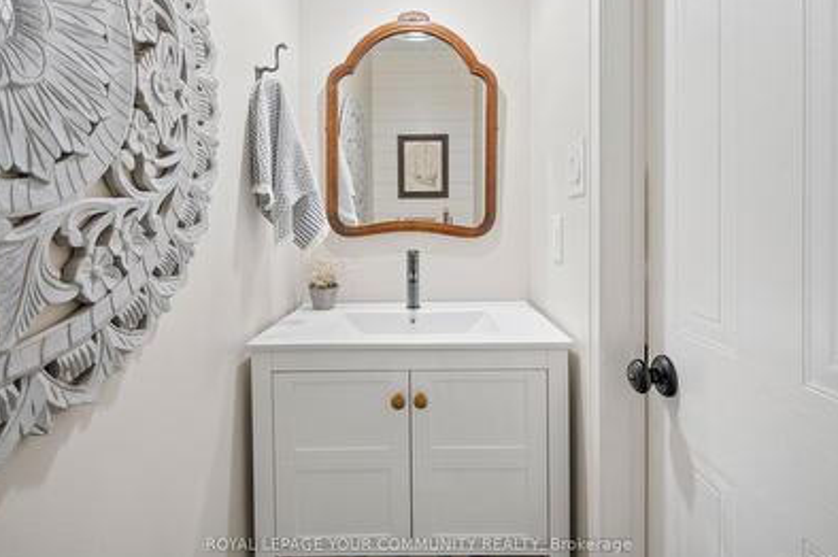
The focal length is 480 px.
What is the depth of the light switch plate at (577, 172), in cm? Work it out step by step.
Opposite edges: (577, 139), (576, 198)
Physical size ≈ 14.4 cm
Size in pixels = √((577 − 576)² + (198 − 139)²) = 59 px
Depth = focal length × physical size / size in pixels = 480 × 14.4 / 59 = 117.2 cm
